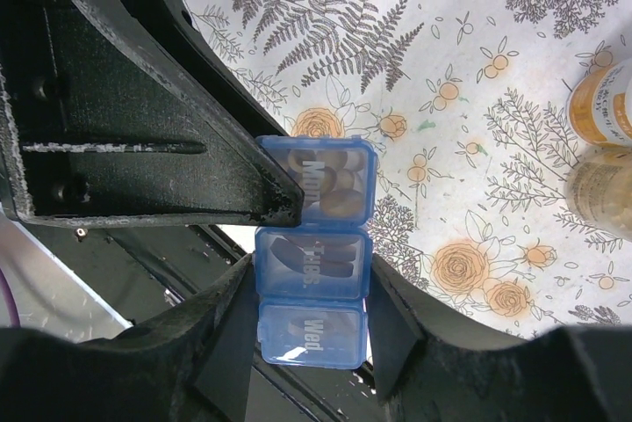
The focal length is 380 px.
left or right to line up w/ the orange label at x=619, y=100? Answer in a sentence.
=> Relative to my fingers, the orange label at x=619, y=100 is on my right.
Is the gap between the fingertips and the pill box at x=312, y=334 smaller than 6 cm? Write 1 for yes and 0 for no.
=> 1
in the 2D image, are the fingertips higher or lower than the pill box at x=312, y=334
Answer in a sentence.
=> The fingertips are higher in the 2D image.
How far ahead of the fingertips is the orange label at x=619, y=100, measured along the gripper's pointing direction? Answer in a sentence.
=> The remaining forward travel before the fingers are even with the orange label at x=619, y=100 is 8.1 cm.
